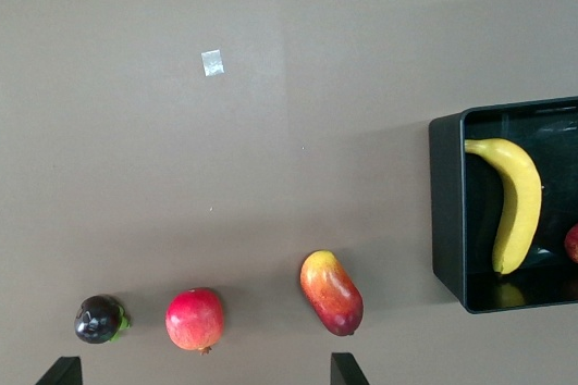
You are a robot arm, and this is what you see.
Q: Before I do anything, I need to know how wide the oblong red-yellow fruit at 330,292 is.
(A) 43 mm (B) 64 mm (C) 97 mm (D) 145 mm
A: (B)
Q: Compute the norm of the vector from the box at 446,212 to the banana at 515,201.
(A) 389 mm (B) 103 mm (C) 250 mm (D) 160 mm
A: (B)
Q: Checking: how far is the round red crowned fruit at 196,320 from my camera right now?
(A) 299 mm (B) 534 mm
A: (B)
